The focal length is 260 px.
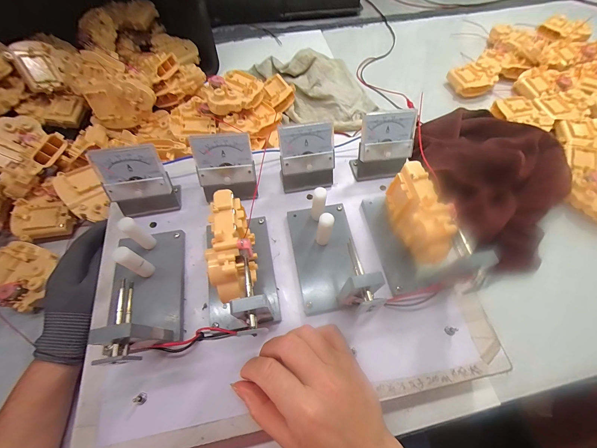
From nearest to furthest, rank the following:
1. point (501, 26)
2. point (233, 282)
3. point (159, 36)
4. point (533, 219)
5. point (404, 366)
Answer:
1. point (233, 282)
2. point (404, 366)
3. point (533, 219)
4. point (159, 36)
5. point (501, 26)

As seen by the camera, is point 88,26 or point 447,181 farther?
point 88,26

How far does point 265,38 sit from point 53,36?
0.418 metres

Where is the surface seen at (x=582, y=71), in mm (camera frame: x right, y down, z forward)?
(571, -307, 517)

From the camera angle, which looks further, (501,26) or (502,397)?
(501,26)

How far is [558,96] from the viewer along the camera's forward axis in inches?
19.14

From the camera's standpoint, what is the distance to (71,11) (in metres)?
0.584

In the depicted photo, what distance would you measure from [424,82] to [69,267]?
27.21 inches

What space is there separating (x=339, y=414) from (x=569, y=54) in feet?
2.719

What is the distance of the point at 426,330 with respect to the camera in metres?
0.258

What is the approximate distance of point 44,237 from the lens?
348 millimetres

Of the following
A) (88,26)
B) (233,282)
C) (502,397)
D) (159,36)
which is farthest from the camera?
(159,36)

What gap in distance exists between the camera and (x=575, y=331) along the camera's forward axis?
1.062 feet

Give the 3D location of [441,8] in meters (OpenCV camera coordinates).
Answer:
(0.391, -0.589, 0.705)

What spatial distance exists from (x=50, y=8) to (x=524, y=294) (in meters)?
0.961

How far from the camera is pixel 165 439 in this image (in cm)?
21.5

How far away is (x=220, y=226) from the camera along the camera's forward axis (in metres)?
0.216

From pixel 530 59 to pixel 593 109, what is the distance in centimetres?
14.9

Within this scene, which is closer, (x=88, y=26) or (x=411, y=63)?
(x=88, y=26)

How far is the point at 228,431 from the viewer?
0.219m

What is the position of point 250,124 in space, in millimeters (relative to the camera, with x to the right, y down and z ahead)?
(-77, -159, 409)

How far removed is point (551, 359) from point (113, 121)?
27.17 inches

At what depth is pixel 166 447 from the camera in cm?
21.3
